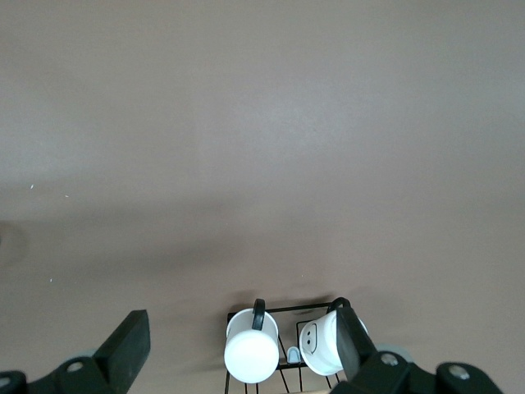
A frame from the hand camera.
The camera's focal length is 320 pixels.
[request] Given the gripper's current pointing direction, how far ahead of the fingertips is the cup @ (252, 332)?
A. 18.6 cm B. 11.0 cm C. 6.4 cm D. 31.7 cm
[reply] D
